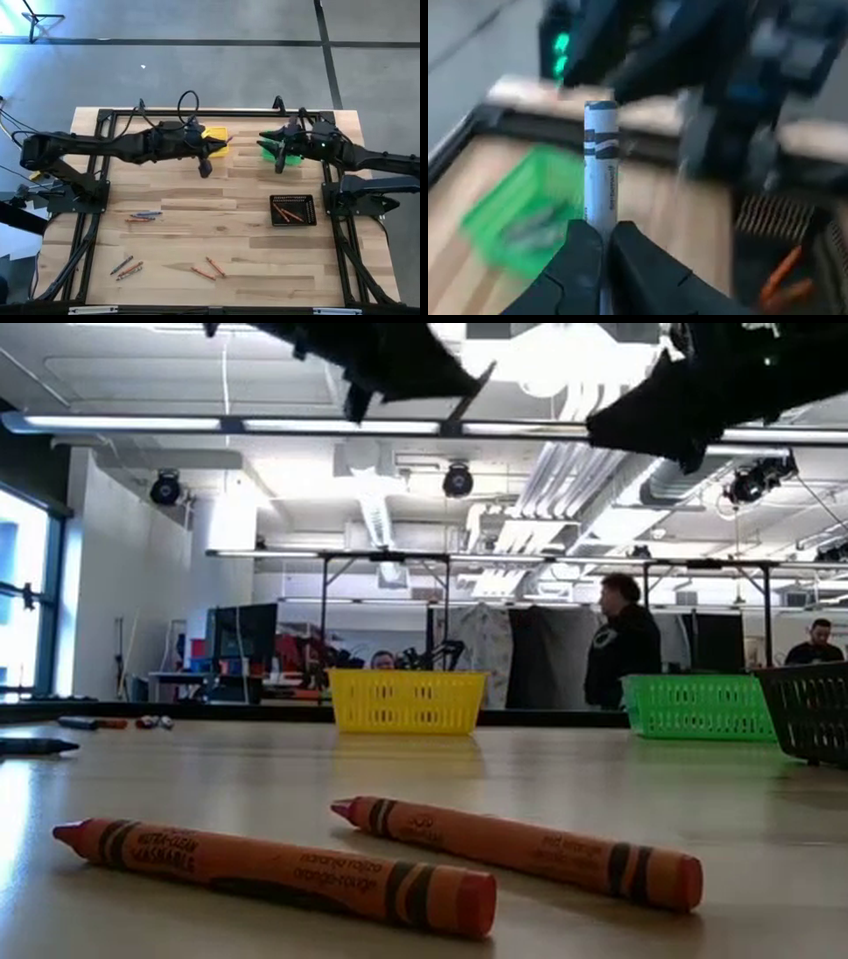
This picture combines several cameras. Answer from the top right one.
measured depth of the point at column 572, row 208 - 50 cm
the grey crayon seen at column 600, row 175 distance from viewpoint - 10 cm
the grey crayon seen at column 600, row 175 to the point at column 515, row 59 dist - 298 cm
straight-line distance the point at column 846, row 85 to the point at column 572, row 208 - 272 cm
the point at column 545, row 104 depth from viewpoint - 68 cm
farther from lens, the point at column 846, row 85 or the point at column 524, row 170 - the point at column 846, row 85
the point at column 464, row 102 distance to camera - 234 cm
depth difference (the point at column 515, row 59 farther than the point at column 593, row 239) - 277 cm
